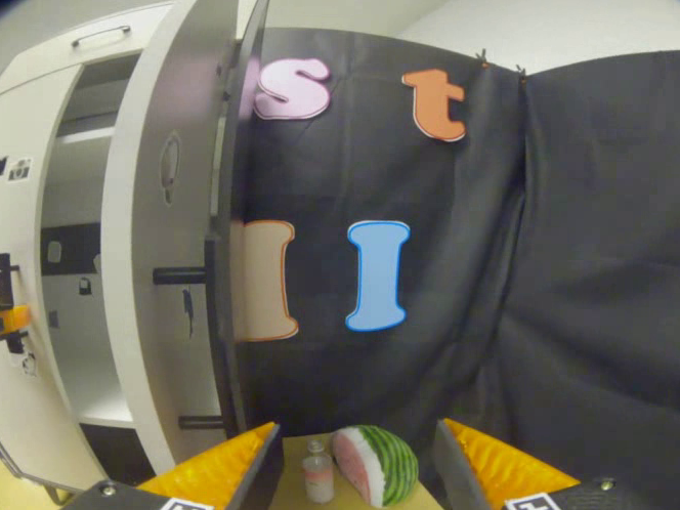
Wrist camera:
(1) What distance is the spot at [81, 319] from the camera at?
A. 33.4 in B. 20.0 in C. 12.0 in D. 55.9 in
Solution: B
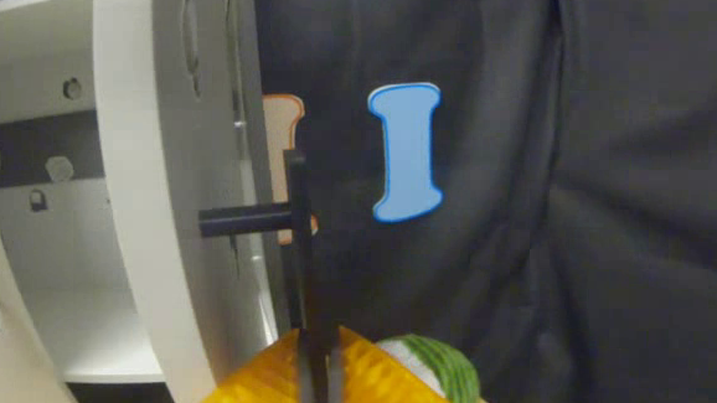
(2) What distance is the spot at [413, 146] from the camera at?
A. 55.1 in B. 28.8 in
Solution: B
